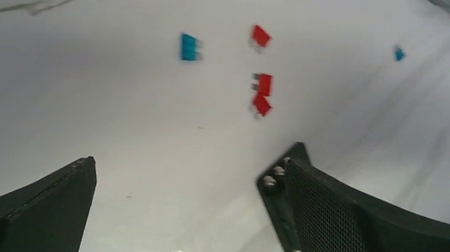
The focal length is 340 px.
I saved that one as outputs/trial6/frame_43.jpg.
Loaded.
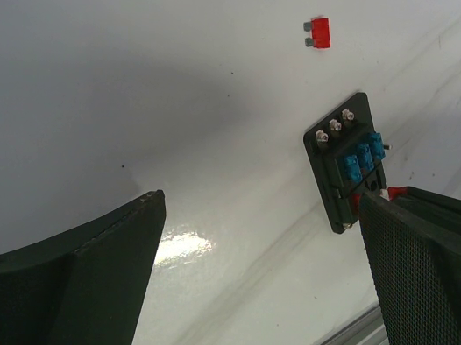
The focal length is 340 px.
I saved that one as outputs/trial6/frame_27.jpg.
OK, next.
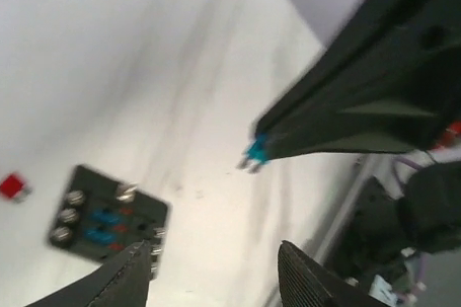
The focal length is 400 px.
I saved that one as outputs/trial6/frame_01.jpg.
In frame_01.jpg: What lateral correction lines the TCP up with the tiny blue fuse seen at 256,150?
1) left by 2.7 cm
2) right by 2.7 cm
2

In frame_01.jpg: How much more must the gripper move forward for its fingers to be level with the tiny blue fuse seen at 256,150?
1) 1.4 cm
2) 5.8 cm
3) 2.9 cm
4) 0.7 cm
2

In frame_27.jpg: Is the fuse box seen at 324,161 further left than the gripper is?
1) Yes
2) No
2

